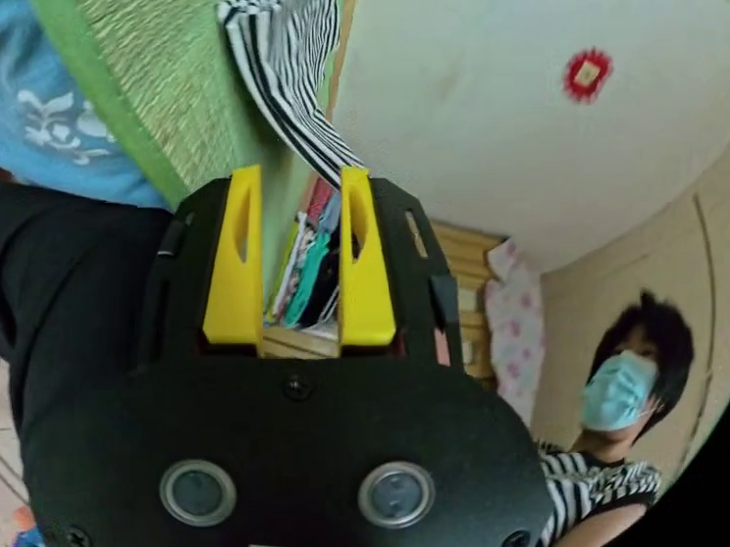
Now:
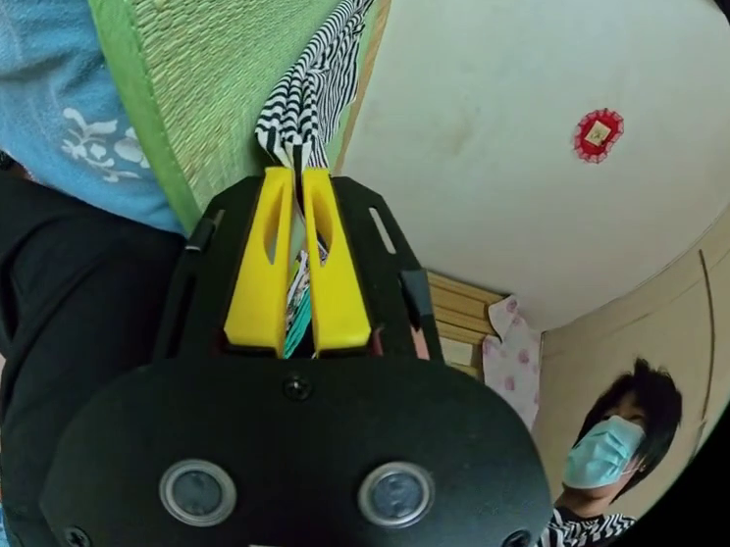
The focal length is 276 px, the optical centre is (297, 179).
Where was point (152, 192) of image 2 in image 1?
[127, 168]
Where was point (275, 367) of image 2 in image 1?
on the gripper
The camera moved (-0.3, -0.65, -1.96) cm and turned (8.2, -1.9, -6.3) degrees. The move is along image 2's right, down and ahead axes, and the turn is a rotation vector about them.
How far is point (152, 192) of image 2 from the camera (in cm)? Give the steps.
Same point in image 1: (127, 168)
Lens distortion: too large to triangulate
Depth ≈ 20.7 cm
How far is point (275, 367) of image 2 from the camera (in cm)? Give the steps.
Same point in image 1: it moves with the camera, so can't triangulate
Depth ≈ 5.0 cm
